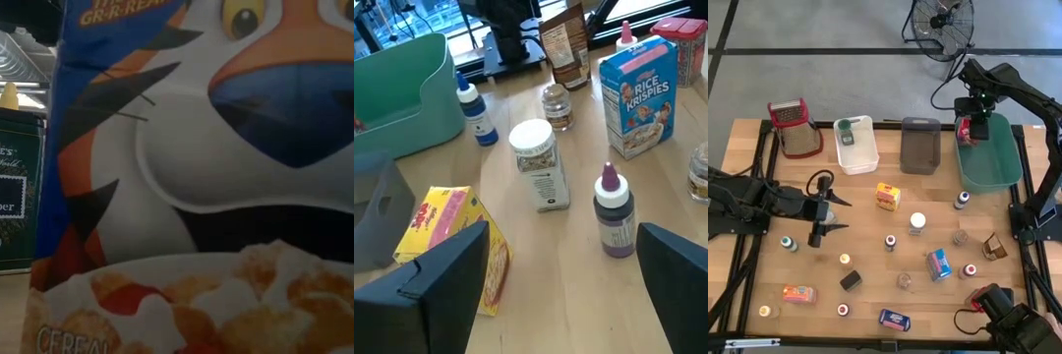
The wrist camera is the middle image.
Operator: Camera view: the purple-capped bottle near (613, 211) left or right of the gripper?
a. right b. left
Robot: a.
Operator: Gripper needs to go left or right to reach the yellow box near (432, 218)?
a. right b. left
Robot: b.
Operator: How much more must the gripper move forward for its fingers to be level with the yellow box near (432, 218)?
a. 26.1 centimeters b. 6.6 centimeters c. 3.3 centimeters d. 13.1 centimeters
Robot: d.
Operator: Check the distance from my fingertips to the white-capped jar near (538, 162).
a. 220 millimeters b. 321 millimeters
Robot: a.
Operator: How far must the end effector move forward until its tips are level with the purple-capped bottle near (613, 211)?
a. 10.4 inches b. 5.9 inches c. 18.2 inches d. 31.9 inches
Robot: b.
